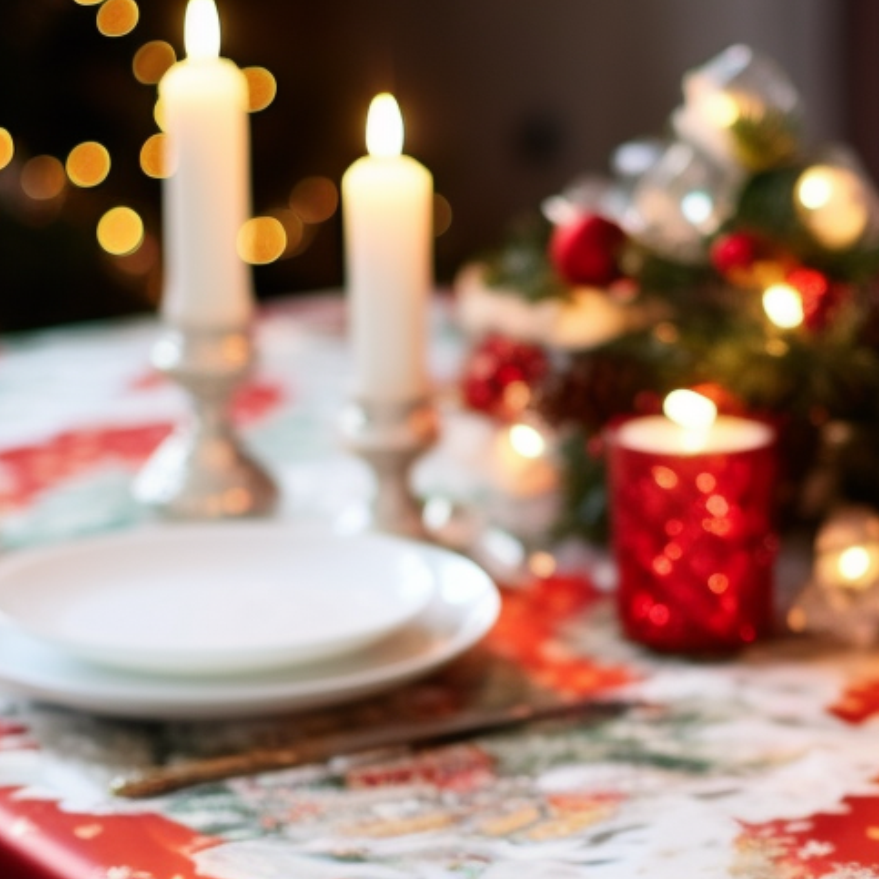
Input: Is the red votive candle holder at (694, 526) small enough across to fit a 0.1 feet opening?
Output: no
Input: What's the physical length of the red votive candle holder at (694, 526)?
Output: about 0.4 feet
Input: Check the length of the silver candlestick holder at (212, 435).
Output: about 0.3 feet
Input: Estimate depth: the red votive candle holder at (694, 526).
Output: about 5.5 feet
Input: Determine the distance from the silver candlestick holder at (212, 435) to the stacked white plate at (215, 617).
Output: about 0.8 feet
